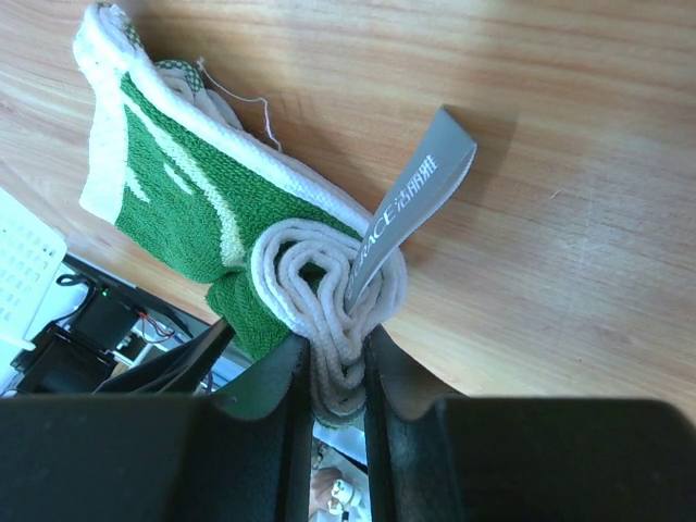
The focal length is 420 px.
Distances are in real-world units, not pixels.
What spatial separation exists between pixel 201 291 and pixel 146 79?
250 mm

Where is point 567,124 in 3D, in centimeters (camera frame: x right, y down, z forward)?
(3.9, -2.3, 7.3)

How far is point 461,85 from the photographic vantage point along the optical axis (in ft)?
0.251

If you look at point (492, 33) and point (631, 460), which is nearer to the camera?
point (631, 460)

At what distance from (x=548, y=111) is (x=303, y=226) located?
0.068 metres

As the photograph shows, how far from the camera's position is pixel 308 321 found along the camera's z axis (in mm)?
115

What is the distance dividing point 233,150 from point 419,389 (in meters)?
0.073

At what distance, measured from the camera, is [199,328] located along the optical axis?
472 mm

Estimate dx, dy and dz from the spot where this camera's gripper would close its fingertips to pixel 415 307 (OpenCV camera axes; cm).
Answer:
(2.9, -0.2, 1.4)

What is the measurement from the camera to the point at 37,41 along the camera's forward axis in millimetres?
139

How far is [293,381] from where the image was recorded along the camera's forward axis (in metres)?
0.083

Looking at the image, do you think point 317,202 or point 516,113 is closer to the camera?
point 516,113

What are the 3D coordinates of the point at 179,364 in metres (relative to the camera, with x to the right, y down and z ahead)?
(-0.072, 0.047, 0.186)

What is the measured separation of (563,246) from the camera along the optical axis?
97 millimetres

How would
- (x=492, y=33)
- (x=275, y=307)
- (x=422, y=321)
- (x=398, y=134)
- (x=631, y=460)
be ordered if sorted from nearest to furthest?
(x=631, y=460), (x=492, y=33), (x=398, y=134), (x=275, y=307), (x=422, y=321)

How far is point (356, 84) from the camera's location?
8.8 cm

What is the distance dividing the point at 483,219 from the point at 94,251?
44.1 centimetres

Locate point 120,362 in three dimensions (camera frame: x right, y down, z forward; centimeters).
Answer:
(-27.0, 12.5, 50.6)

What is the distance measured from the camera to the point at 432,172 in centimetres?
9.3

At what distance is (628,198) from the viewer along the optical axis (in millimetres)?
79

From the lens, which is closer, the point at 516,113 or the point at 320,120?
the point at 516,113

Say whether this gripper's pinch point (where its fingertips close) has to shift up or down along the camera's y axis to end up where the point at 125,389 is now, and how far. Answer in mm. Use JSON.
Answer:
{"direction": "down", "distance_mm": 41}

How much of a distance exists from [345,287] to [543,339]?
6.9 cm

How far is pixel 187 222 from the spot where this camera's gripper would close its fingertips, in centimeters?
6.4

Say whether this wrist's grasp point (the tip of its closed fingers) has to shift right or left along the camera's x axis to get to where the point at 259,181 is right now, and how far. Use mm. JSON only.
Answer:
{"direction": "left", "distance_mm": 22}

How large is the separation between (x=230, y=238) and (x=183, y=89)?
1.96 inches

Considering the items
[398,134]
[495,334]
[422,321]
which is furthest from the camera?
[422,321]
